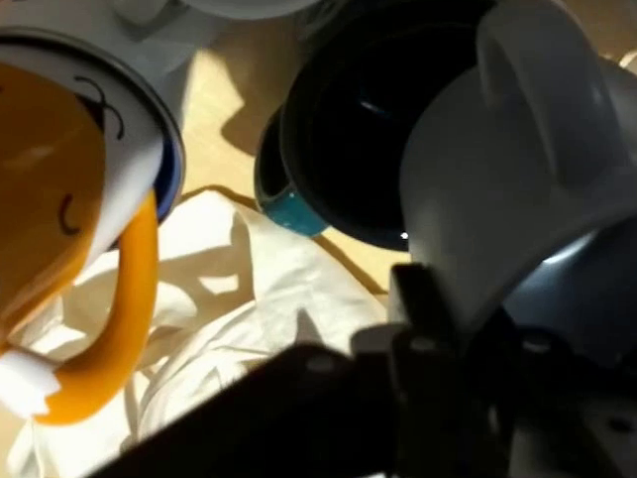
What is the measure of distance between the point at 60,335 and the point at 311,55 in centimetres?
20.9

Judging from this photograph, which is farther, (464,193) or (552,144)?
(464,193)

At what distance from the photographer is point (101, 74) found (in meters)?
0.229

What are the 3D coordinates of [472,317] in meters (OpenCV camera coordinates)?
(0.029, 0.015, 0.137)

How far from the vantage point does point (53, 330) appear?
0.356 m

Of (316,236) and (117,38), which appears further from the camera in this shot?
(316,236)

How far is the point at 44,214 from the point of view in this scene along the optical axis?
196 mm

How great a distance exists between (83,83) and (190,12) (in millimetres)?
44

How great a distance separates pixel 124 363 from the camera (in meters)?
0.241

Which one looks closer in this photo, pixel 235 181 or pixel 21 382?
pixel 21 382

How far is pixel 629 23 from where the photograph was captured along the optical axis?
0.318 meters

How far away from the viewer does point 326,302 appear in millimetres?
361

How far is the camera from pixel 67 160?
0.671 ft

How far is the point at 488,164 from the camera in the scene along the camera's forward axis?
0.159 metres

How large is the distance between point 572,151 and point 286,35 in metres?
0.205

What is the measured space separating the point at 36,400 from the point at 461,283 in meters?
0.143

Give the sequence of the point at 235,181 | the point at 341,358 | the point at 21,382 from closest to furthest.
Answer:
the point at 341,358 → the point at 21,382 → the point at 235,181

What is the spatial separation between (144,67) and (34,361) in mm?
100

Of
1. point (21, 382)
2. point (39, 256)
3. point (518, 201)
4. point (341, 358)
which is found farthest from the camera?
point (21, 382)

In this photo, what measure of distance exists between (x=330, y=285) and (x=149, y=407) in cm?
11.6

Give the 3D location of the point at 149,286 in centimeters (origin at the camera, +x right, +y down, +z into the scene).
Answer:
(-6.1, 1.7, 25.9)

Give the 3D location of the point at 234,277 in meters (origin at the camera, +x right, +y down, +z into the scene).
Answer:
(-0.046, 0.021, 0.392)

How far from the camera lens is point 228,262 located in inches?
15.48
